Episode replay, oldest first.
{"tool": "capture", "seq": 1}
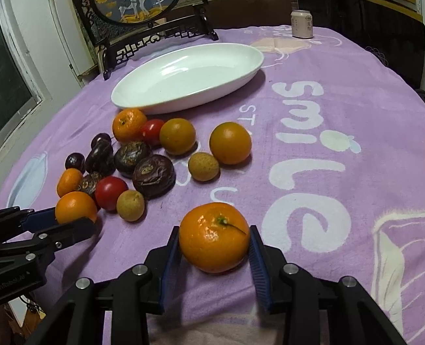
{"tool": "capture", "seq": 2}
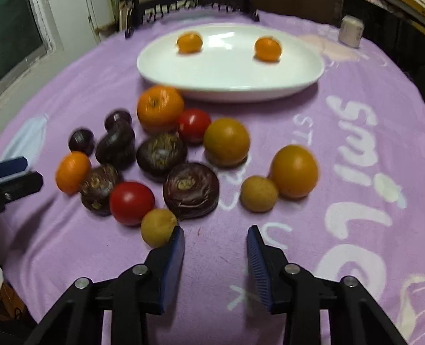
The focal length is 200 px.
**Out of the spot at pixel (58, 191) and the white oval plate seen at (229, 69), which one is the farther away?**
The white oval plate seen at (229, 69)

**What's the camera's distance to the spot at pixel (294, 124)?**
0.189 m

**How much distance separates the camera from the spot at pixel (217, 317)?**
0.096 m

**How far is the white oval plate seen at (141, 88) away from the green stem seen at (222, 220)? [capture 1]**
0.330 m

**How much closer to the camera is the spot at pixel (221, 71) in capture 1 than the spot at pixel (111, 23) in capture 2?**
0.770 m

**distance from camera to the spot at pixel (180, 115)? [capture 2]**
0.168 m

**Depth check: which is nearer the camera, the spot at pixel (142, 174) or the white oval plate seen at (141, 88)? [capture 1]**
The spot at pixel (142, 174)

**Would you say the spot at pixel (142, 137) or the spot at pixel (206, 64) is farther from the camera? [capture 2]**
The spot at pixel (206, 64)

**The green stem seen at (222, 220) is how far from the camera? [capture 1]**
0.106 m

